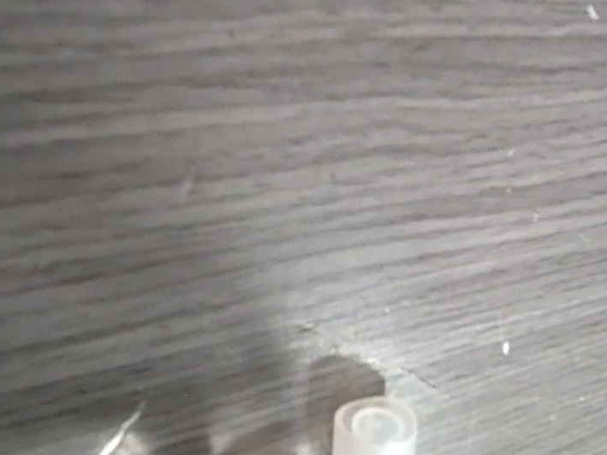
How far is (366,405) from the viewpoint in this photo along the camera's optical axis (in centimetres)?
10.7

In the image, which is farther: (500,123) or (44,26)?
(500,123)

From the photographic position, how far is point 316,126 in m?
0.09

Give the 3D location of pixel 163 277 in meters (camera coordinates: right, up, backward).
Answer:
(-0.021, -0.007, -0.087)

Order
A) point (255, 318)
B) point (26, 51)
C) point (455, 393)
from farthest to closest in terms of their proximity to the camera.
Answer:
point (455, 393), point (255, 318), point (26, 51)

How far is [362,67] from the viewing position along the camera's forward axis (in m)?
0.09

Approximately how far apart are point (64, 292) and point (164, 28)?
0.121 ft

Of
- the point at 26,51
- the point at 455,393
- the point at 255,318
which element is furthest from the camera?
the point at 455,393

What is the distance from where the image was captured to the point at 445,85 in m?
0.10

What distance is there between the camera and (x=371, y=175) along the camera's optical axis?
0.10m

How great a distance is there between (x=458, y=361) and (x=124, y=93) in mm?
79

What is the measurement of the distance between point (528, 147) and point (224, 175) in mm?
58

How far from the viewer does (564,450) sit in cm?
13.8

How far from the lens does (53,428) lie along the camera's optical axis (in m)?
0.09

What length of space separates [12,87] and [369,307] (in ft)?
0.21

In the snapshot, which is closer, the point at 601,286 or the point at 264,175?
the point at 264,175

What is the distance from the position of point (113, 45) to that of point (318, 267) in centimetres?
4.4

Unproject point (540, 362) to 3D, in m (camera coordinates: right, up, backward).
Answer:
(0.054, -0.028, -0.125)

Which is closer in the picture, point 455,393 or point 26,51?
point 26,51

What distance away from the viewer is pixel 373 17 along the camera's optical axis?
0.290ft

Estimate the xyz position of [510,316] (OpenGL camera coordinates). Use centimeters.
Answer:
(4.4, -1.8, -11.7)

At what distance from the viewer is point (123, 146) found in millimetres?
80
